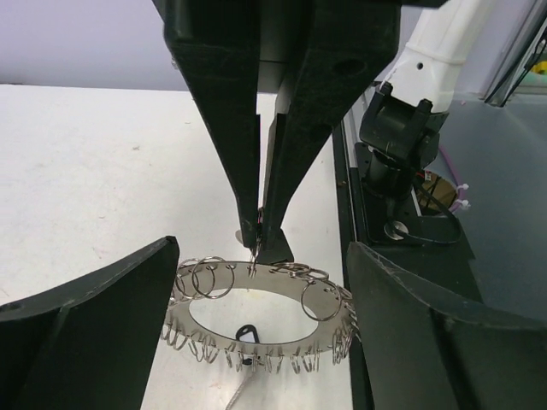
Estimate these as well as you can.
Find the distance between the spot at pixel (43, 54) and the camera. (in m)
~0.67 metres
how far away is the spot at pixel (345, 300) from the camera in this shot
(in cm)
~19 centimetres
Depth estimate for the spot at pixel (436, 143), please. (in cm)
~38 centimetres
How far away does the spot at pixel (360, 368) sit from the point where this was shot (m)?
~0.32 metres
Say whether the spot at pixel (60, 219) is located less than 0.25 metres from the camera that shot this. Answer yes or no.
No
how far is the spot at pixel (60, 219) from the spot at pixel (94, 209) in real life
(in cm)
~4 centimetres
